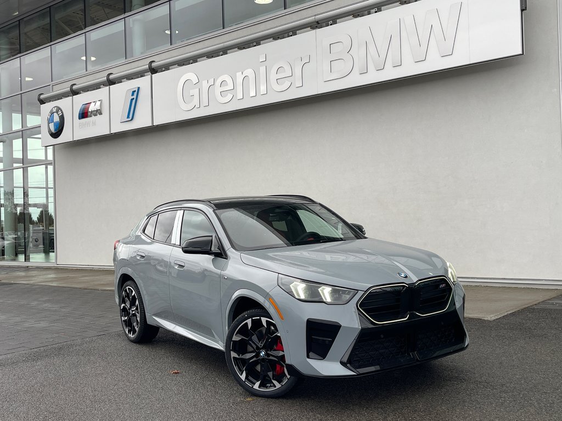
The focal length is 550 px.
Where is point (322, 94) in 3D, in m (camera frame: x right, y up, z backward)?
(0.91, 2.53, -11.94)

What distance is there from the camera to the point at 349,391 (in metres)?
4.55

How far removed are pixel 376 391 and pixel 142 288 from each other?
123 inches

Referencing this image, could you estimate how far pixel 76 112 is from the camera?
17.8 metres

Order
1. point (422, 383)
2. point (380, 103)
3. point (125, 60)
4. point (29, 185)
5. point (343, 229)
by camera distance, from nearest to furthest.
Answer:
point (422, 383), point (343, 229), point (380, 103), point (125, 60), point (29, 185)

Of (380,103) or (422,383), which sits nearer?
(422,383)

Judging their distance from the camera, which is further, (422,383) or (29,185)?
(29,185)

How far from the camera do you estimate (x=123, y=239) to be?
741cm

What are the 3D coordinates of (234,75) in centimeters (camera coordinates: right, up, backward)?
(-113, 329, -1343)

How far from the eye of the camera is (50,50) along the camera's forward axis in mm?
20266

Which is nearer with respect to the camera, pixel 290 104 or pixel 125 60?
pixel 290 104

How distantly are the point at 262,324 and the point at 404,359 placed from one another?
1161 millimetres

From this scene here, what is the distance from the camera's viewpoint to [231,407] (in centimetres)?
436

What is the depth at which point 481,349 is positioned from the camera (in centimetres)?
568

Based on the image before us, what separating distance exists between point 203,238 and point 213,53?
33.9 ft

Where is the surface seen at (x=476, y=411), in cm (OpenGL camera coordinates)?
(141, -146, -399)

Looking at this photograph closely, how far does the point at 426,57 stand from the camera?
10.3 metres

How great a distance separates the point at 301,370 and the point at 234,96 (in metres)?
10.3

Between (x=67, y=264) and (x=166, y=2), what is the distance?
9424 millimetres

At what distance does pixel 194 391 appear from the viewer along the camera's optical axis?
480 centimetres

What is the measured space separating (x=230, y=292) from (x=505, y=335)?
3.38m

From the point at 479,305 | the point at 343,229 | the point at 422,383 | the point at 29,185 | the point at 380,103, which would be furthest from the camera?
the point at 29,185

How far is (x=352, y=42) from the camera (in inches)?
446
